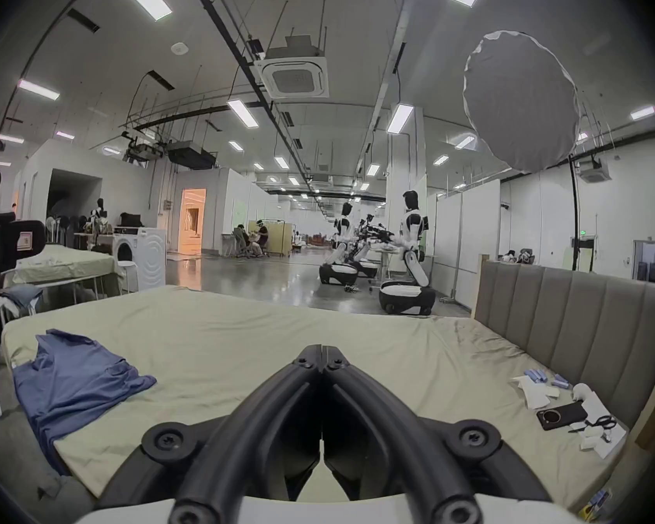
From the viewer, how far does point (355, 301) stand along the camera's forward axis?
3.199 metres

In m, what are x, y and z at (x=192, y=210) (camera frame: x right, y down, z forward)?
(-5.005, -1.917, 7.099)

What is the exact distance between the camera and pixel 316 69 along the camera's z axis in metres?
2.352

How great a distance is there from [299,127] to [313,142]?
110.7 centimetres

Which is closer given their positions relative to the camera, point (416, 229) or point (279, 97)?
point (416, 229)

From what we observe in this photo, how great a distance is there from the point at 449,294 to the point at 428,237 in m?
1.496

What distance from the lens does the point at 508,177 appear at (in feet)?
20.172

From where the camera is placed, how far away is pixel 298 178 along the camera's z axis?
8552 mm

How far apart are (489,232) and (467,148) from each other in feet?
21.361

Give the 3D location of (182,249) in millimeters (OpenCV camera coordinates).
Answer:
(-5265, -418, 6912)

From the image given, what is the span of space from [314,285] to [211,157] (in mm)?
5987

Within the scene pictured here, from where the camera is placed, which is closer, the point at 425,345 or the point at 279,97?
the point at 425,345

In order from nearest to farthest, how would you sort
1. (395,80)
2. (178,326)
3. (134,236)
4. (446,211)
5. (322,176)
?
(178,326)
(134,236)
(446,211)
(395,80)
(322,176)

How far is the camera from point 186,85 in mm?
4126

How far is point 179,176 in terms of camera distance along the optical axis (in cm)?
671.4

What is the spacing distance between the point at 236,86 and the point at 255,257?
5542mm

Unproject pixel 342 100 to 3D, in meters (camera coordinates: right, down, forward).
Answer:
(0.503, -4.986, 5.650)

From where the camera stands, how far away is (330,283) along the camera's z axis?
430.1 cm

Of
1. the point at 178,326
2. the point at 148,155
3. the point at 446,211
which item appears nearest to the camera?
the point at 178,326

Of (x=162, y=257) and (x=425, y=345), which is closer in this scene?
(x=425, y=345)

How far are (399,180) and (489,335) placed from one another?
235.77 inches

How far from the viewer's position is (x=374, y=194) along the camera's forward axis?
331.53 inches

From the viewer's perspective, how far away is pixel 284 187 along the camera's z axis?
28.232 ft
